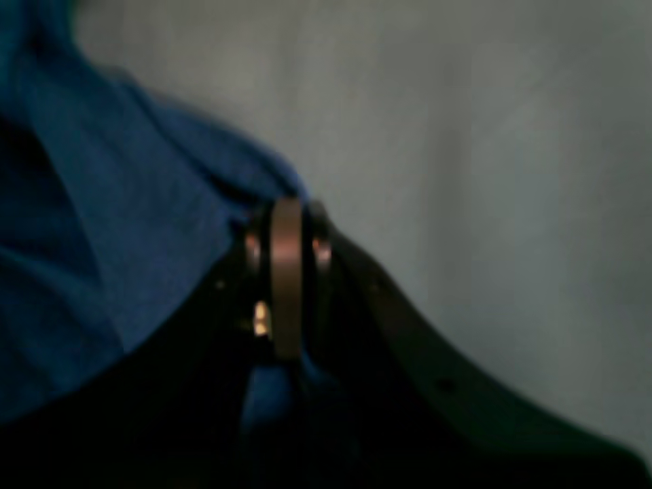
In the actual world, the spot at (585, 366) is how far from the spot at (176, 138), in cm? Digits only.
Answer:
15.8
Estimate depth: the spot at (432, 225). I need it in cm. Digits only.
Answer:
13.7
Looking at this photo, is the spot at (430, 354) farther from the camera than the spot at (585, 366)?
Answer:
no
What depth would a depth sensor at the camera report for the spot at (564, 384), in cm? Digits only.
Answer:
12.1
Is the spot at (439, 211) nearer the camera than the spot at (330, 272) is?
Answer:
no
